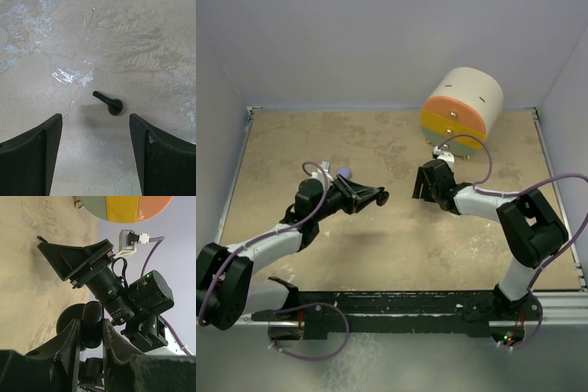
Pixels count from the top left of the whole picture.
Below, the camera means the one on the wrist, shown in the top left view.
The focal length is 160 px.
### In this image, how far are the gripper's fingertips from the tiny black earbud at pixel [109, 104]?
That's about 0.018 m.

